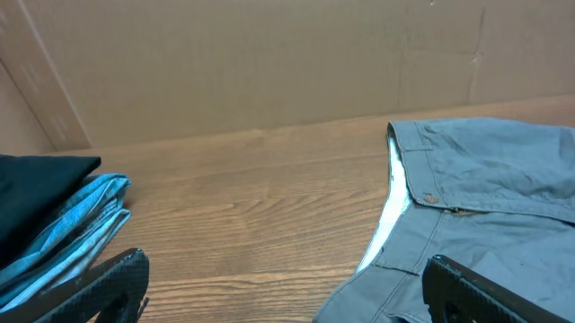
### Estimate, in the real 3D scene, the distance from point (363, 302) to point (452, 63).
51.8 centimetres

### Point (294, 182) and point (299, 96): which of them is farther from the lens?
point (299, 96)

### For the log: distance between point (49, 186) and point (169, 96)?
31.1 centimetres

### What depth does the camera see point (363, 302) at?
25.4 centimetres

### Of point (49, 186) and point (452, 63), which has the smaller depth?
point (49, 186)

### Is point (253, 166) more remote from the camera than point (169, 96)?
nope

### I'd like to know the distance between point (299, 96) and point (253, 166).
19.2 centimetres

